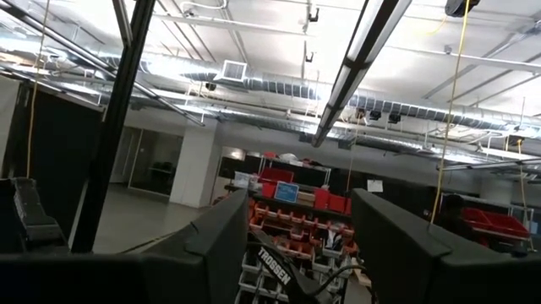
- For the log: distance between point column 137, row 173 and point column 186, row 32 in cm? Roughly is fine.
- ~350 cm
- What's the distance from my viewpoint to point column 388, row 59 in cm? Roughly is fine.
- ~348 cm
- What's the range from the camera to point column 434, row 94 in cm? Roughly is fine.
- ~407 cm
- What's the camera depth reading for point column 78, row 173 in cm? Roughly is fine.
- ~264 cm
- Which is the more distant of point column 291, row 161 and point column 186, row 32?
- point column 291, row 161
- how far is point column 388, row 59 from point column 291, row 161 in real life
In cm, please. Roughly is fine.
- ~220 cm
